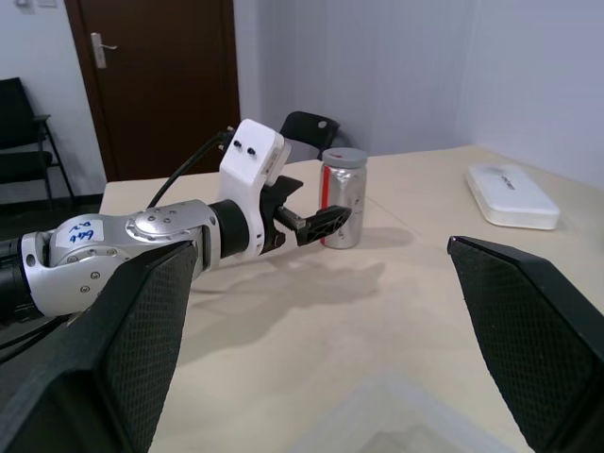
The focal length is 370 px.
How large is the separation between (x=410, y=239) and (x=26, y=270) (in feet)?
1.264

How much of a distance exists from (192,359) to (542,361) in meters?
0.257

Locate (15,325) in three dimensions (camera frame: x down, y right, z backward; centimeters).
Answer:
(6.7, -18.7, -24.7)

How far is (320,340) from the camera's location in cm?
29.9

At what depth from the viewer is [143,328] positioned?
0.224 ft

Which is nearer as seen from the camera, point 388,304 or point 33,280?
point 33,280

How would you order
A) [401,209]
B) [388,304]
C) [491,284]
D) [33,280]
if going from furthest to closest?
[401,209], [388,304], [33,280], [491,284]

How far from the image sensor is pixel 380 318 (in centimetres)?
32.5

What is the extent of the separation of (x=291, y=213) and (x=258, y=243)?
4.3cm

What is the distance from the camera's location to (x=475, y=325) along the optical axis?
0.091m

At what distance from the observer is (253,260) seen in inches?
15.97

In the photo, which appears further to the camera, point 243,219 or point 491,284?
point 243,219

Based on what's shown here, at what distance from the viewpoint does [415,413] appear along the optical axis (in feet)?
0.781

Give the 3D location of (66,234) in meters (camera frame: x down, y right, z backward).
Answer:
(0.006, -0.150, -0.242)

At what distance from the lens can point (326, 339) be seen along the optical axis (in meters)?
0.301

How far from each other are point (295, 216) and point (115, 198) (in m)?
0.342

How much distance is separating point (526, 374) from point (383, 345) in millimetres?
236

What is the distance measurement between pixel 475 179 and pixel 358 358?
431 mm

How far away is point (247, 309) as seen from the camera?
332 mm

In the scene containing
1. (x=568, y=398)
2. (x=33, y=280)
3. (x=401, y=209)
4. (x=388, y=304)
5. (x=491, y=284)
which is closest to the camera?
(x=568, y=398)

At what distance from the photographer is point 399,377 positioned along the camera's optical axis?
264mm

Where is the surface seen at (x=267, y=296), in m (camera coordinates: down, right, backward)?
(0.066, -0.026, -0.349)

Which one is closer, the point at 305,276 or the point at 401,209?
the point at 305,276
